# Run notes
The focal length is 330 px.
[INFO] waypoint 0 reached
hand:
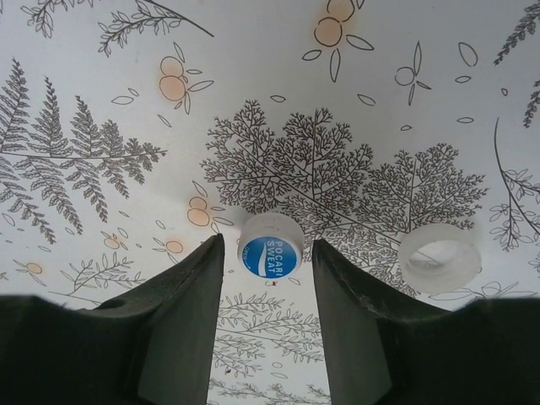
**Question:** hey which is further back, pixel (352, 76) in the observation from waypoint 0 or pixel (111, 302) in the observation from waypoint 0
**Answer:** Pixel (352, 76) in the observation from waypoint 0

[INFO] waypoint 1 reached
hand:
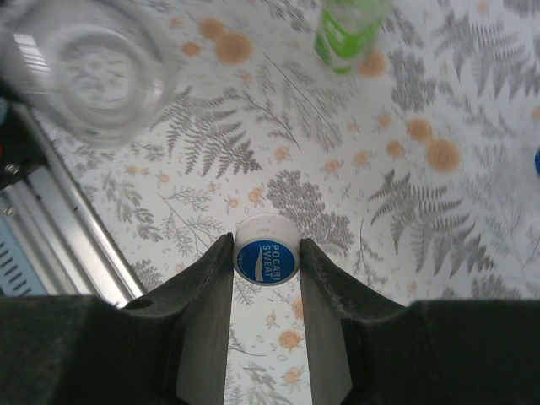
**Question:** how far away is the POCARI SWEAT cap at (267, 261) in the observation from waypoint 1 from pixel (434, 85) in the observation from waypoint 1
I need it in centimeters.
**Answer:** 37.7 cm

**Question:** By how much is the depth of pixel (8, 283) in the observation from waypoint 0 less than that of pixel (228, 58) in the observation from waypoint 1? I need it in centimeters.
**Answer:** 22.6 cm

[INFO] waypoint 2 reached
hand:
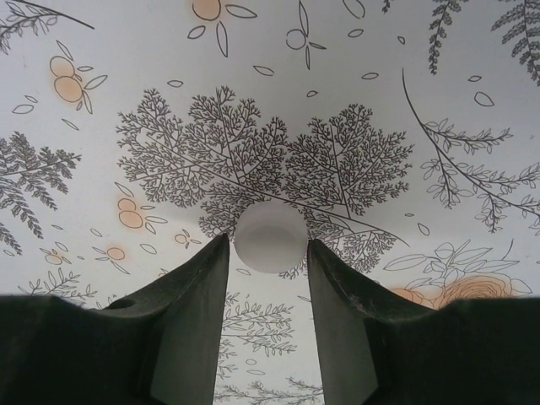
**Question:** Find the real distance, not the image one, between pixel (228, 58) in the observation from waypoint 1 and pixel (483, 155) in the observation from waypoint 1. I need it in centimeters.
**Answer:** 33.5 cm

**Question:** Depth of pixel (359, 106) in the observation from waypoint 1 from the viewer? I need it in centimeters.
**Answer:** 40.6 cm

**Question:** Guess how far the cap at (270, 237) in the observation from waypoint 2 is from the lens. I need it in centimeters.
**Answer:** 14.0 cm

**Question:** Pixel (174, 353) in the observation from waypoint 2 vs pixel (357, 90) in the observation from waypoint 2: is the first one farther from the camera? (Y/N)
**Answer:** N

